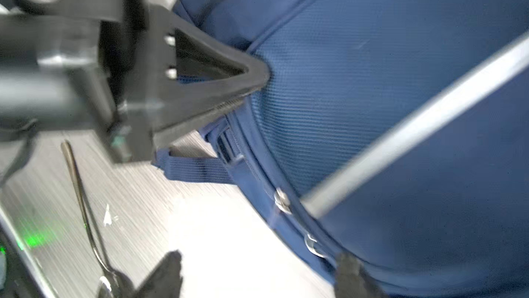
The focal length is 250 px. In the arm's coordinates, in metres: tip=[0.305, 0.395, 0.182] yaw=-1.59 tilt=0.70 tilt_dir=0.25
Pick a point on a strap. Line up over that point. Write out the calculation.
Strap: at (195, 170)
Going straight down, the gripper lands at: (286, 220)
Offset right in the picture ≈ -0.107 m
Offset up in the picture ≈ 0.034 m
Picture right, in the arm's axes = (cos(yaw), sin(yaw)) = (cos(-1.59), sin(-1.59)) = (-0.019, -1.000)
Picture up, in the arm's axes = (-sin(yaw), cos(yaw)) = (1.000, -0.019)
Move = offset right * picture right + offset up * picture up = -0.107 * (-0.019, -1.000) + 0.034 * (1.000, -0.019) = (0.036, 0.106) m
Target = tip + move = (0.305, 0.395) + (0.036, 0.106) = (0.341, 0.501) m
Distance to move = sqrt(0.036^2 + 0.106^2) = 0.112 m
Lined up already (within 0.02 m)? 0.112 >= 0.02, so no
